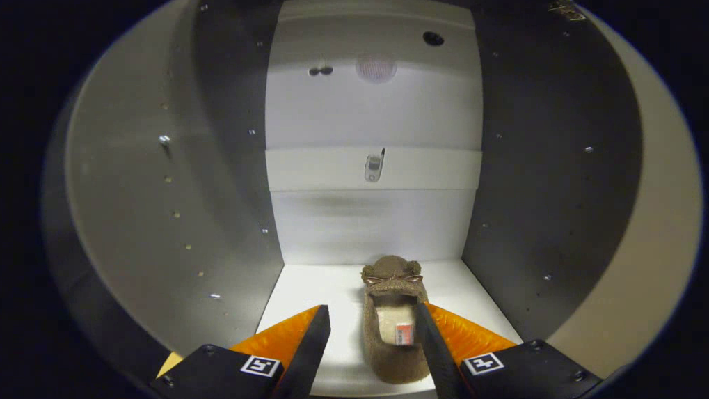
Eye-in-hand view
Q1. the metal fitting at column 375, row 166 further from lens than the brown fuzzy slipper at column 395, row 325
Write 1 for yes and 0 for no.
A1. 1

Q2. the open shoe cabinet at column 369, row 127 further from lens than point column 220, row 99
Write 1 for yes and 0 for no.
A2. 1

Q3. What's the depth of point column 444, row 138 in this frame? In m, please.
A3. 0.318 m.

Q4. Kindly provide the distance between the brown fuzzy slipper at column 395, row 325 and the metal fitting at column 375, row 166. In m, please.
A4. 0.256 m.

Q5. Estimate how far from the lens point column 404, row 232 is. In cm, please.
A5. 37.1 cm.

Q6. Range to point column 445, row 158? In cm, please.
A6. 32.6 cm.

